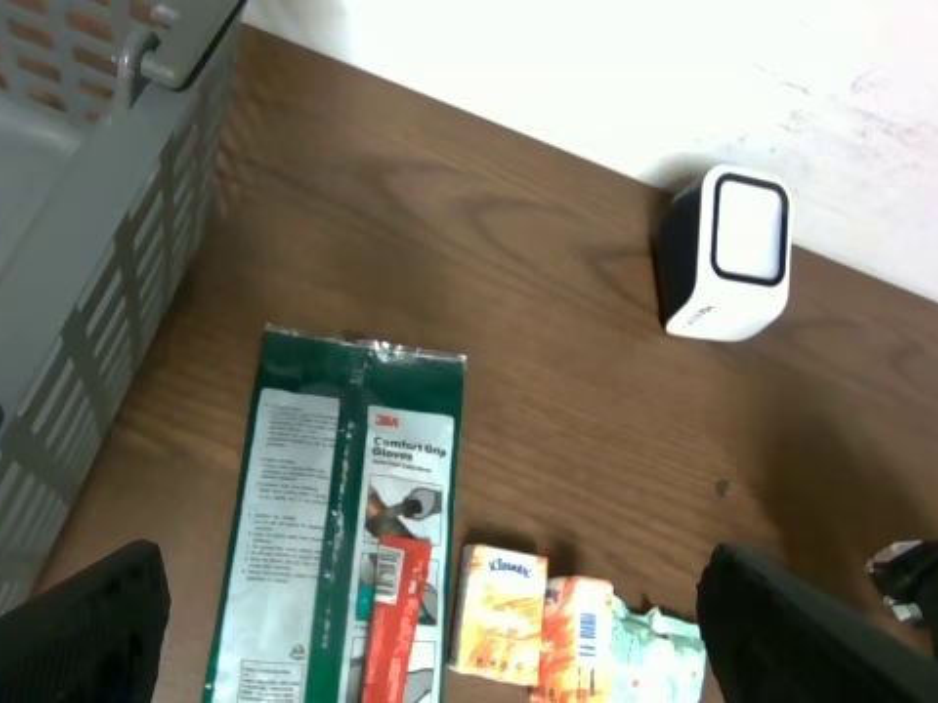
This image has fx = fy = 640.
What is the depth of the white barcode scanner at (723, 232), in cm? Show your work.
True size ≈ 14.1 cm
Edge pixels: (723, 166), (723, 340)
Size in pixels = 340 - 166 = 174 px
Distance from the camera = focal length · true size / size in pixels = 640 · 14.1 / 174 = 51.9 cm
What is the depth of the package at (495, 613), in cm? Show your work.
True size ≈ 5.1 cm
Edge pixels: (455, 609), (539, 619)
Size in pixels = √((539 - 455)² + (619 - 609)²) = 85 px
Distance from the camera = focal length · true size / size in pixels = 640 · 5.1 / 85 = 38.4 cm
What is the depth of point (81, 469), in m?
0.31
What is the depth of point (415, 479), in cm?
41.3
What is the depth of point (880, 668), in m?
0.06
